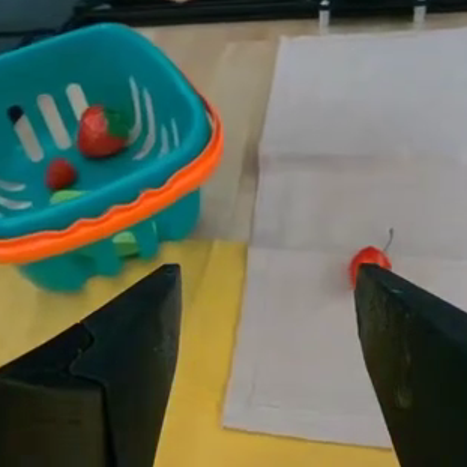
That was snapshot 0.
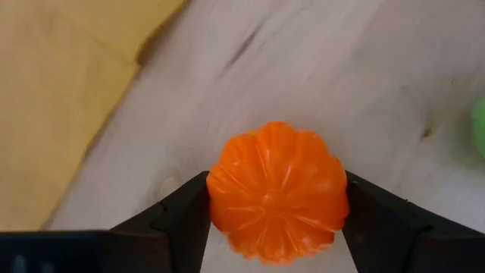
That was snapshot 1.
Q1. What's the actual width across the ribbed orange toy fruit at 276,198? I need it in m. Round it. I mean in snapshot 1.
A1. 0.05 m

